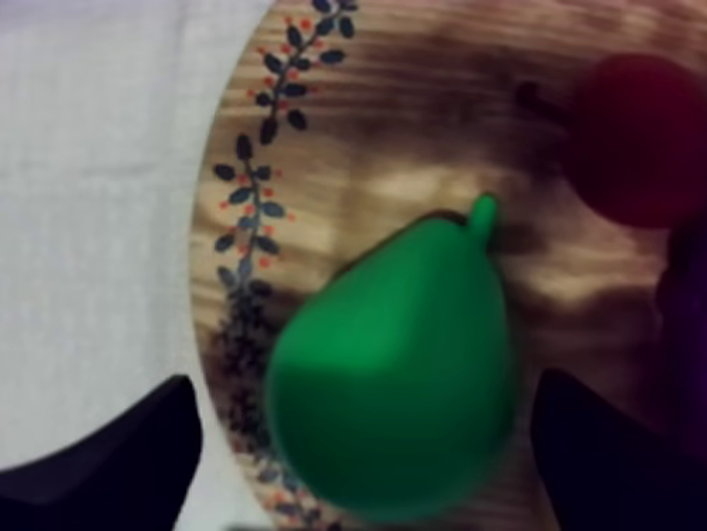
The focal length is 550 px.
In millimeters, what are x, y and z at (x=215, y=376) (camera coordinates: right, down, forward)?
(-45, 36, 173)

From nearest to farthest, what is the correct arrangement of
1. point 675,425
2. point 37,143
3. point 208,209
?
1. point 675,425
2. point 208,209
3. point 37,143

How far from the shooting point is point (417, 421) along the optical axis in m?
0.12

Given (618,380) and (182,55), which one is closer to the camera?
(618,380)

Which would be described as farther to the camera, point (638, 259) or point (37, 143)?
point (37, 143)

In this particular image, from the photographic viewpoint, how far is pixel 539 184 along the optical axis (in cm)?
15.8

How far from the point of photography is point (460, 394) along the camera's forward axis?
11.7 centimetres

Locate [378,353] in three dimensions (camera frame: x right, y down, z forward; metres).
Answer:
(0.005, 0.019, 0.119)

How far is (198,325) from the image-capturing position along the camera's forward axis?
17.3 cm

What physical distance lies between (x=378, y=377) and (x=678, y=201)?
8.8 centimetres

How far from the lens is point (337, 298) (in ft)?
0.42

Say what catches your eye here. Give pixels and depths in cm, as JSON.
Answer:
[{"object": "small red fruit", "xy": [644, 140], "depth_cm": 11.6}, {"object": "pear", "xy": [393, 374], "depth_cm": 11.7}]

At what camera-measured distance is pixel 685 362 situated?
0.427 ft

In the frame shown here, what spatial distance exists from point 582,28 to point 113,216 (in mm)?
174

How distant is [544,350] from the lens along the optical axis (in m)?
0.16

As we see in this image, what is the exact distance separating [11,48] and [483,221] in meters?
0.21

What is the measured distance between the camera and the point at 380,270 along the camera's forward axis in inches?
5.21
